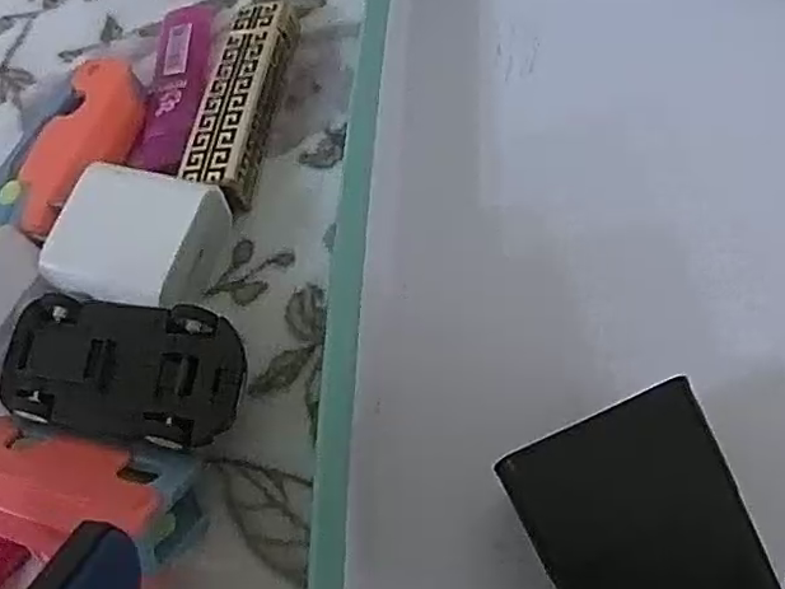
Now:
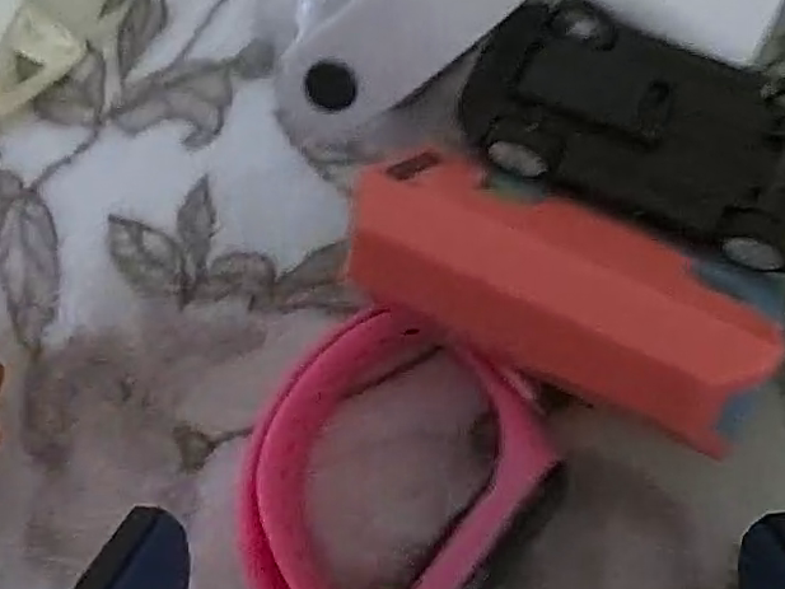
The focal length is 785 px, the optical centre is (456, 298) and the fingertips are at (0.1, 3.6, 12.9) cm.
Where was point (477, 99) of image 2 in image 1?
[6, 383]
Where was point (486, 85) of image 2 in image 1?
[8, 372]
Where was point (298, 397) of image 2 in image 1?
out of view
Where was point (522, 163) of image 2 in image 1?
[34, 419]
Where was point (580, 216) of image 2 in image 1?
[67, 447]
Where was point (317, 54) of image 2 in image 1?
out of view
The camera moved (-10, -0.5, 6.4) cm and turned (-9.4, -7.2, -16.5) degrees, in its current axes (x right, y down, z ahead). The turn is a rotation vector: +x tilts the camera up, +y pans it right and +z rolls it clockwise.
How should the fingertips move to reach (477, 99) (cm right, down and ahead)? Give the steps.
Match in image 1: (6, 383)
Lens distortion: too large to triangulate
Depth by eye ≈ 14.1 cm
Right of the camera = (x - centre x) * depth / focal length = (477 - 456) * 14.1 / 785 = 0.4 cm
Down from the camera = (y - centre y) * depth / focal length = (99 - 298) * 14.1 / 785 = -3.6 cm
From the fingertips = (right, down, depth) - fingertips = (0.4, -3.6, 14.1) - (0.1, 3.6, 12.9) = (0.3, -7.2, 1.2) cm
Between the fingers? no
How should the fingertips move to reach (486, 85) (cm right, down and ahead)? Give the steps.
Match in image 1: (8, 372)
Lens distortion: too large to triangulate
Depth by eye ≈ 14.1 cm
Right of the camera = (x - centre x) * depth / focal length = (486 - 456) * 14.1 / 785 = 0.5 cm
Down from the camera = (y - centre y) * depth / focal length = (85 - 298) * 14.1 / 785 = -3.8 cm
From the fingertips = (right, down, depth) - fingertips = (0.5, -3.8, 14.1) - (0.1, 3.6, 12.9) = (0.4, -7.4, 1.2) cm
Between the fingers? no
